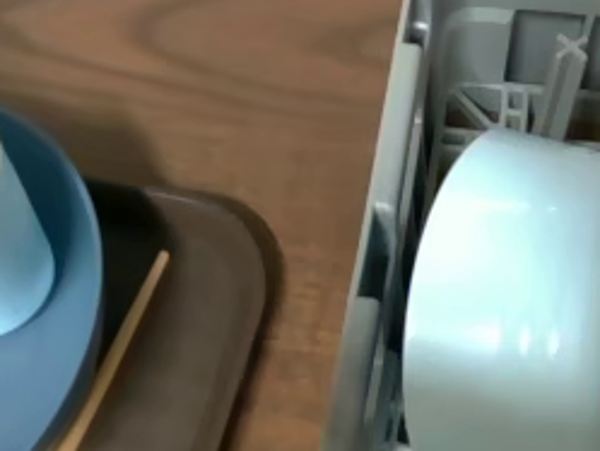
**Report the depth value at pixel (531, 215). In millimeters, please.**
Its depth is about 190 millimeters.

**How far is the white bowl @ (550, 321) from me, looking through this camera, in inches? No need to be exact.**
7 inches from the camera.

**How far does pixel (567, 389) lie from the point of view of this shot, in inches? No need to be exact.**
7 inches, roughly.

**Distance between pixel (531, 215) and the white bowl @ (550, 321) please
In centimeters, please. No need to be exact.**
My estimate is 3 centimeters.

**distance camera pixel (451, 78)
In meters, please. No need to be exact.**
0.34 meters.

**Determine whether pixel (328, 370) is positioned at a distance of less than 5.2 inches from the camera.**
No

